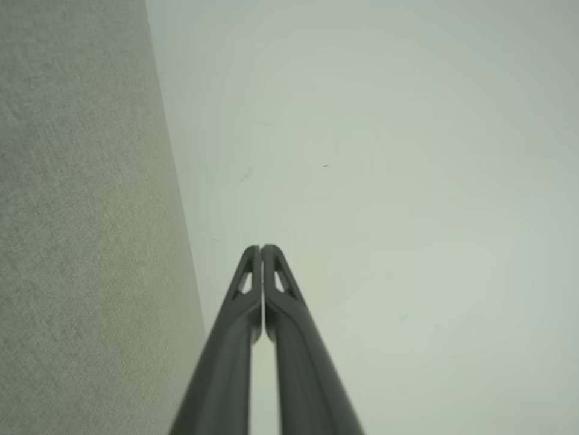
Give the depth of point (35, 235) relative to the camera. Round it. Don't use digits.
Twelve centimetres.
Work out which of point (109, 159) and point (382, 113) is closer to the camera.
Point (109, 159).
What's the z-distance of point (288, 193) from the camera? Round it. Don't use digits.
Fifty-eight centimetres.
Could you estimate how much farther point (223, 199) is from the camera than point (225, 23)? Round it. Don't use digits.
Fifteen centimetres.
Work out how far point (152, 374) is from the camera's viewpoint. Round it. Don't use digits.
Twenty-six centimetres.
